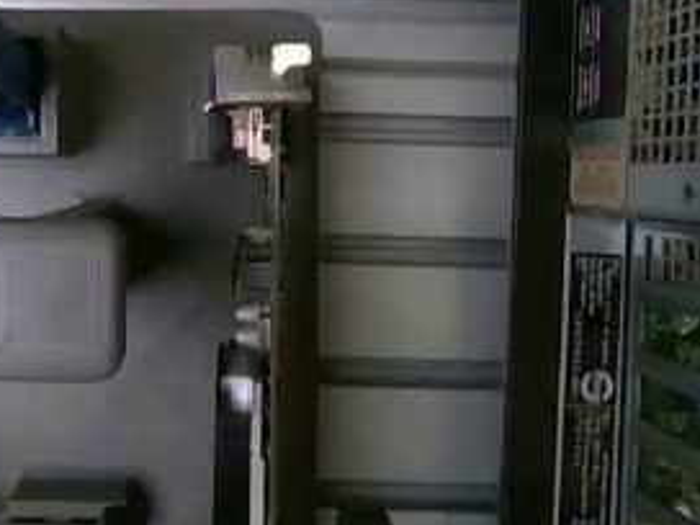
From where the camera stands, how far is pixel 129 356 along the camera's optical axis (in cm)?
32.0

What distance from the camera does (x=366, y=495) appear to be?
34.2cm

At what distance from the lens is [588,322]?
0.330 meters

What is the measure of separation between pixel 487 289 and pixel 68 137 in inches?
5.67

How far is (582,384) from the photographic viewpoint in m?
0.331

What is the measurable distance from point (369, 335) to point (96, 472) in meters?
0.098

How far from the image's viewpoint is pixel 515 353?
33.0 centimetres

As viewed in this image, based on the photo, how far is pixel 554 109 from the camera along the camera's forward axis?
324 millimetres

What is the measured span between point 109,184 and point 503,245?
0.129m

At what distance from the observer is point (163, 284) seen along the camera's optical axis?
32.1 cm

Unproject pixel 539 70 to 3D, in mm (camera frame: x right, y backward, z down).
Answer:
(57, -323, -60)

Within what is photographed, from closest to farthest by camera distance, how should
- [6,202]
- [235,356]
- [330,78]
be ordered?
[235,356]
[6,202]
[330,78]

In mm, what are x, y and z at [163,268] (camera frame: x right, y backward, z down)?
(-60, -320, 2)

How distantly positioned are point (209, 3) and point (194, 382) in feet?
0.401

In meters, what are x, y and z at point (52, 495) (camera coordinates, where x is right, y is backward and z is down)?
(-0.090, -0.304, 0.071)

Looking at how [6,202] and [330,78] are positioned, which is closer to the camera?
[6,202]

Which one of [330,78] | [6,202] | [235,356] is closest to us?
[235,356]

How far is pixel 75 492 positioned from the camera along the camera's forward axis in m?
0.308

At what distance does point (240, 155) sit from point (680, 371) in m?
0.134

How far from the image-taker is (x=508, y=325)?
0.331 meters

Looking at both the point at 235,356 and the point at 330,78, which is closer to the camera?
the point at 235,356

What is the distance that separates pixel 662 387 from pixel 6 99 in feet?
0.653
